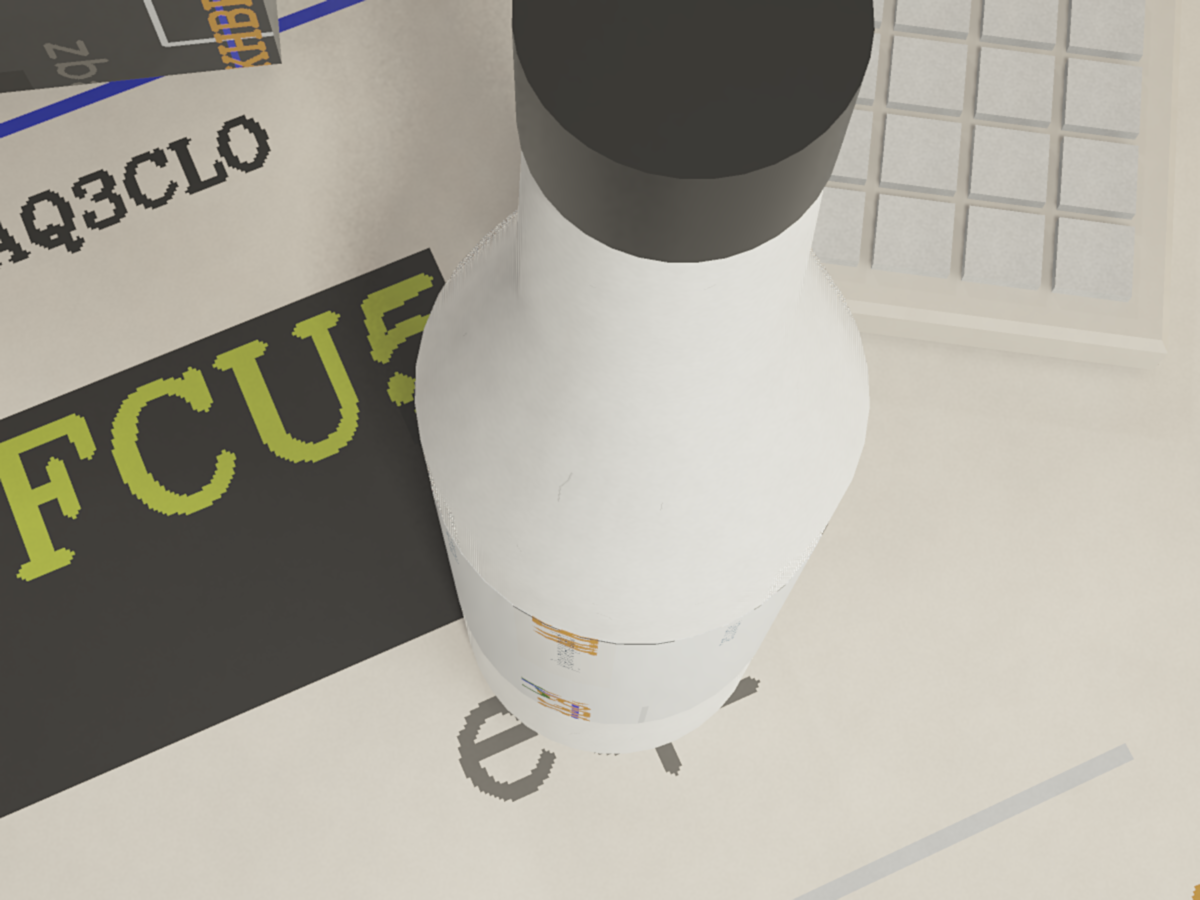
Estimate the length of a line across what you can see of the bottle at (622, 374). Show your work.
Physical size ≈ 5.8 cm
Opposite edges: (416, 372), (867, 378)
Size in pixels = √((867 - 416)² + (378 - 372)²) = 451 px
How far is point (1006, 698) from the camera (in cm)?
36.5
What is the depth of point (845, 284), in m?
0.376
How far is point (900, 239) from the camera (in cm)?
37.6
